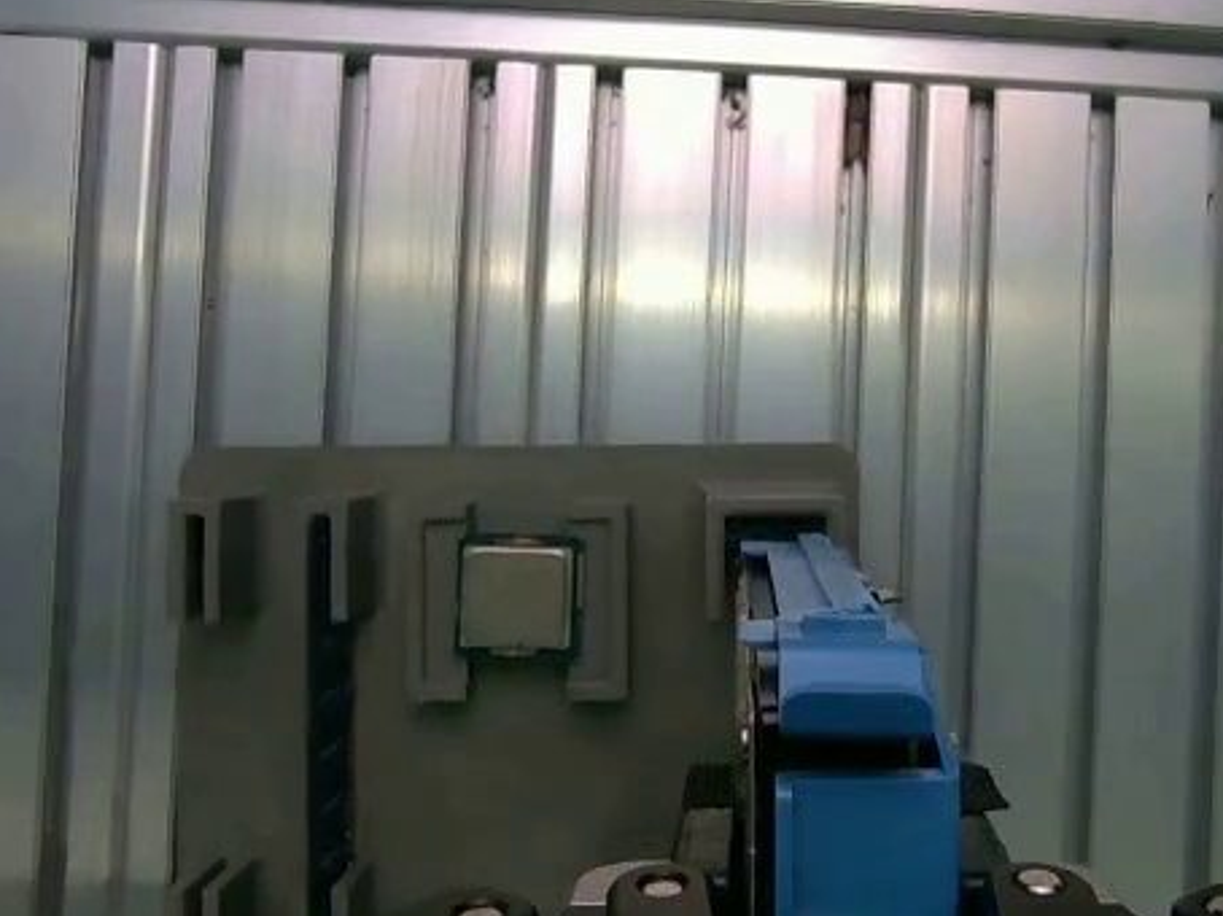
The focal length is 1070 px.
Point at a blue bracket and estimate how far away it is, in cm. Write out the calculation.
Location: (866, 833)
Opposite edges: (774, 784), (957, 766)
Span in pixels = √((957 − 774)² + (784 − 766)²) = 184 px
True span ≈ 2.1 cm
Depth = focal length × true span ÷ span in pixels = 1070 × 2.1 ÷ 184 = 12.2 cm
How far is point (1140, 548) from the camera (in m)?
0.345
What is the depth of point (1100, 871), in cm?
34.0
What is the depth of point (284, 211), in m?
0.336
